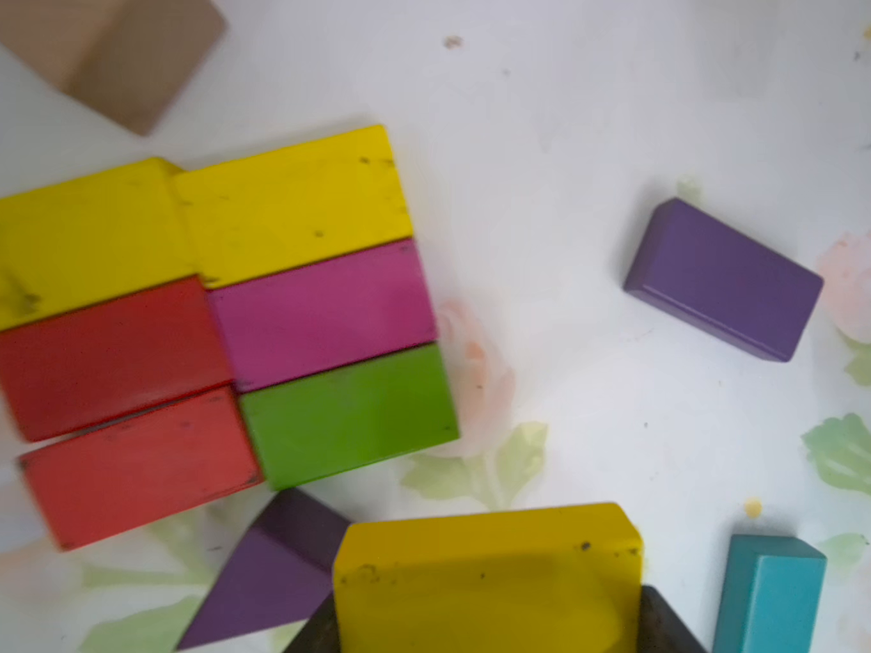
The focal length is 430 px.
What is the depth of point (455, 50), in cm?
13.6
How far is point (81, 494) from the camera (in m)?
0.125
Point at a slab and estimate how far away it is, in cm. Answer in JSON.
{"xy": [705, 273], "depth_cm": 14.1}
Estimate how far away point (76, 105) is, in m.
0.126
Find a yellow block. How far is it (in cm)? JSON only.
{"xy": [479, 600], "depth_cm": 8.6}
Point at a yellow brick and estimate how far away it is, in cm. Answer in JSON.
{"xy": [57, 249], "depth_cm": 11.7}
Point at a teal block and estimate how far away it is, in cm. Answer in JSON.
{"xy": [777, 568], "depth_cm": 15.7}
